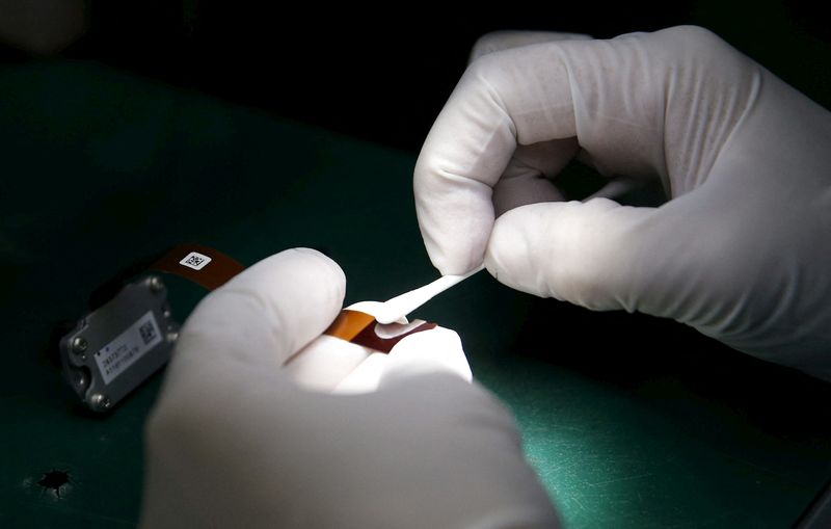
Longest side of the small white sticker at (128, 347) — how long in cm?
Roughly 1.9 cm.
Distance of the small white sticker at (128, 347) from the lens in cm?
Roughly 32.5 cm.
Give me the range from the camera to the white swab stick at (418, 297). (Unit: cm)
Roughly 32.1 cm.
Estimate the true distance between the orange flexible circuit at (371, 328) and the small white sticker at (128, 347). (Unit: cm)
Roughly 6.4 cm.
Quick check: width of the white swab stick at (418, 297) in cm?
Roughly 0.4 cm.
